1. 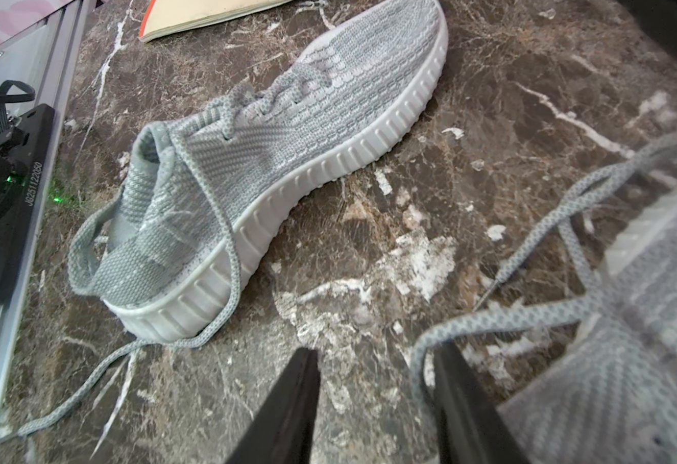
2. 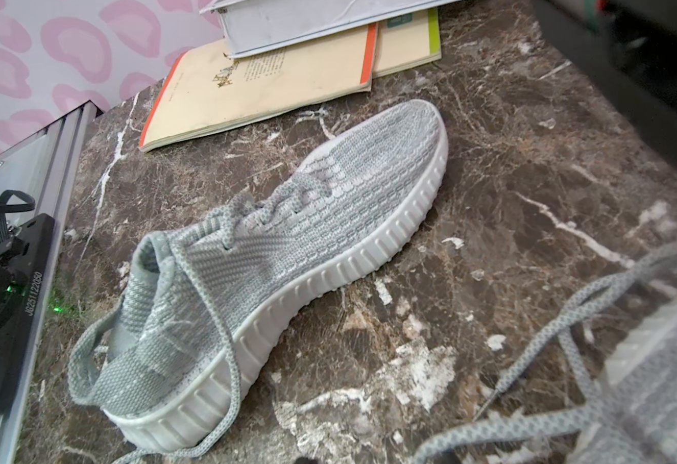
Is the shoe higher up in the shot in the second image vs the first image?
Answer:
no
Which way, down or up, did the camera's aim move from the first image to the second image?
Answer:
up
